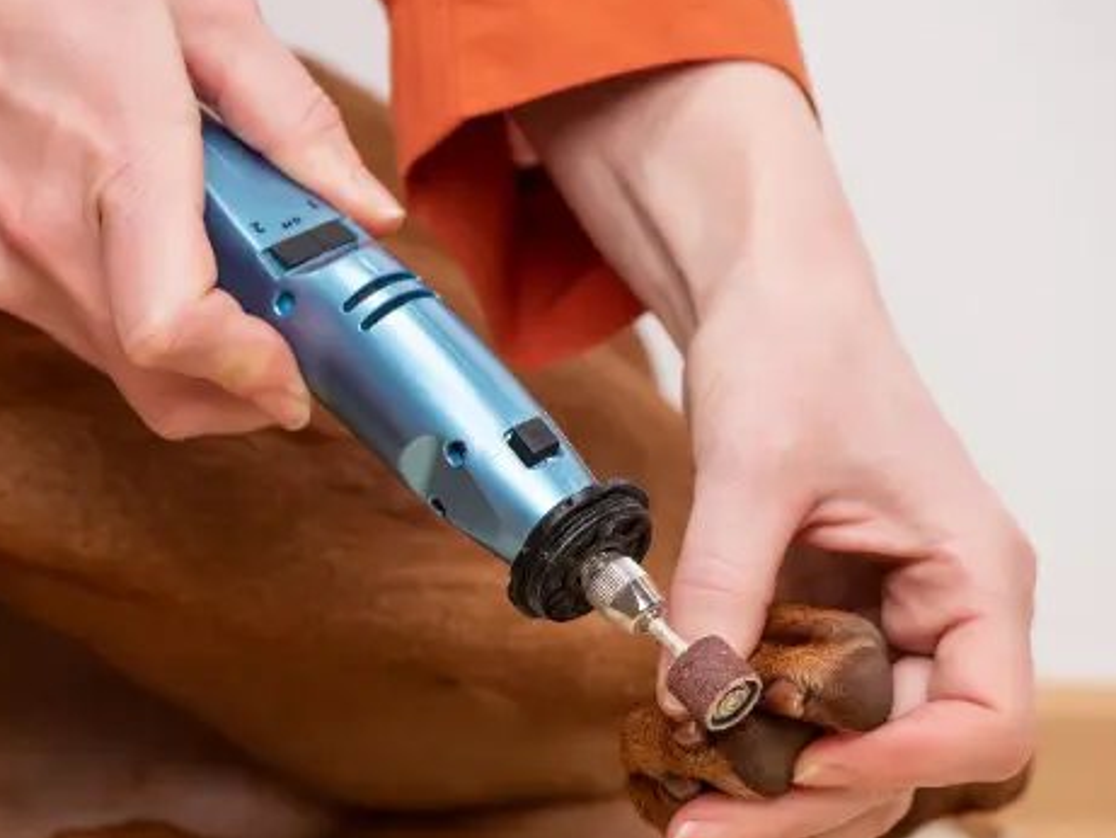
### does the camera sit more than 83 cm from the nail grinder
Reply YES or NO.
NO

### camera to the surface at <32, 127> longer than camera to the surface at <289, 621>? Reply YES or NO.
NO

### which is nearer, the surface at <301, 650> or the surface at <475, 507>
The surface at <475, 507>

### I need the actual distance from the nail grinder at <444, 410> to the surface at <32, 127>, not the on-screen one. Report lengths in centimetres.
9.5 cm

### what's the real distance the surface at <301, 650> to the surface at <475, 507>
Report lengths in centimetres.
13.7 cm

